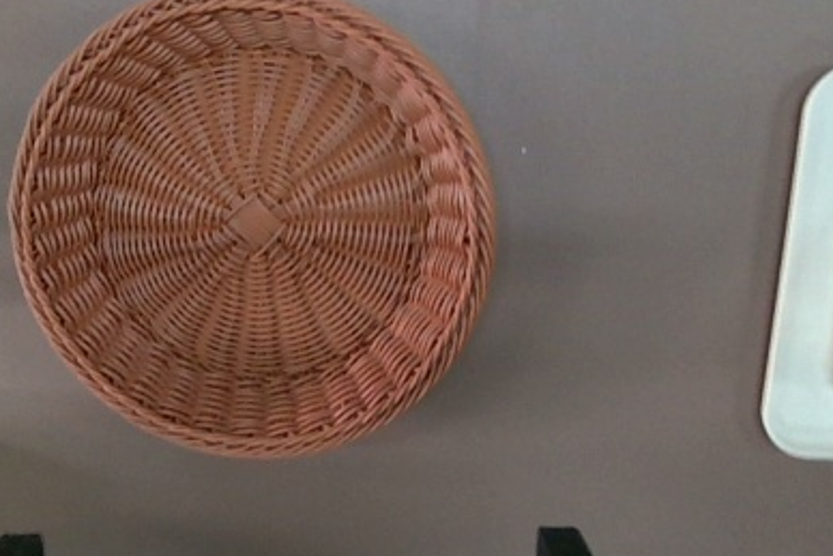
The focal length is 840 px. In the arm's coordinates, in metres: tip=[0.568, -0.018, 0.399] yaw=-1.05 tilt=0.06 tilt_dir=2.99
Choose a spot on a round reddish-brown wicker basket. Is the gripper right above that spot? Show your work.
Round reddish-brown wicker basket: at (252, 209)
Spot straight below the gripper: (348, 192)
Error right in the image ≈ -0.063 m
Error up in the image ≈ -0.011 m
Image right, in the arm's axes = (cos(yaw), sin(yaw)) = (cos(-1.05), sin(-1.05)) = (0.498, -0.867)
Image up, in the arm's axes = (-sin(yaw), cos(yaw)) = (0.867, 0.498)
Move = error right · image right + error up · image up = -0.063 · (0.498, -0.867) + (-0.011) · (0.867, 0.498) = (-0.041, 0.049) m
New position = tip + move = (0.568, -0.018) + (-0.041, 0.049) = (0.527, 0.031) m
Distance to move = √((-0.041)² + 0.049²) = 0.064 m
Lined up (within 0.02 m)? 0.064 ≥ 0.02, so no
